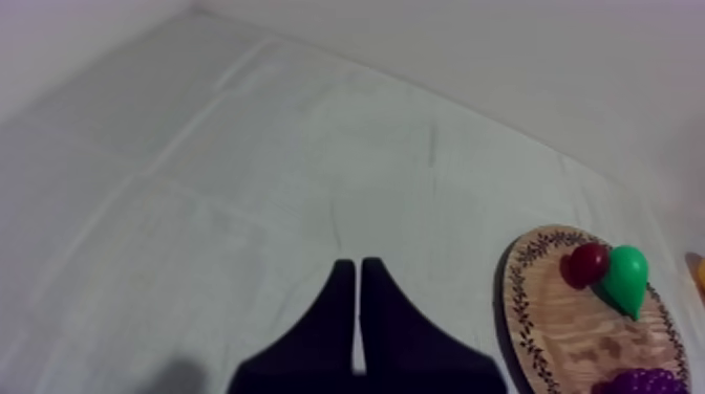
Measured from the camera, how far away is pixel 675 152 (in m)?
0.598

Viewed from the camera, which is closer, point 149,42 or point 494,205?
point 494,205

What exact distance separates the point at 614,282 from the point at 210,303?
419 millimetres

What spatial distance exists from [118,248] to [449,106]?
0.524m

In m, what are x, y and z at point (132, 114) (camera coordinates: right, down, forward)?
(-0.264, -0.103, 0.429)

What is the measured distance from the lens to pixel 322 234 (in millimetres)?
379

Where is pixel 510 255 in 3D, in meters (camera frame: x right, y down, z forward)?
(0.169, 0.059, 0.408)

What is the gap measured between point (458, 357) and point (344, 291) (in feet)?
0.142

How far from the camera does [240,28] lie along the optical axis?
65.0 centimetres

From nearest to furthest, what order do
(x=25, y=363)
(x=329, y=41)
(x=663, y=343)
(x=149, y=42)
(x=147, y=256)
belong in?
1. (x=25, y=363)
2. (x=147, y=256)
3. (x=663, y=343)
4. (x=149, y=42)
5. (x=329, y=41)

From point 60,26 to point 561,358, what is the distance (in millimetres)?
690

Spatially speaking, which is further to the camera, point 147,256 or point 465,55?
point 465,55

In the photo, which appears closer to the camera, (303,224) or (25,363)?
(25,363)

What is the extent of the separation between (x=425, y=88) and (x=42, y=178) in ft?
1.879

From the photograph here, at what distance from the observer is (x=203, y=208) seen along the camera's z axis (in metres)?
0.364

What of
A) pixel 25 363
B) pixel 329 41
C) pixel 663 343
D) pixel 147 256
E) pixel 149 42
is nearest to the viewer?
pixel 25 363

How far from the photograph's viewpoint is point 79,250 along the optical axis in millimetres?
293

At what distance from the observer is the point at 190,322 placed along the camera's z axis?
0.281 metres

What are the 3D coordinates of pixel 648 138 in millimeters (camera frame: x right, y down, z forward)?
(548, -114, 597)

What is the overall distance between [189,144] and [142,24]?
311mm

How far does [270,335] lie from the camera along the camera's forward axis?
0.292 metres

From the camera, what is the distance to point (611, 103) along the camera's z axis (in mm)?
579

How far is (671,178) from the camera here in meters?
0.634
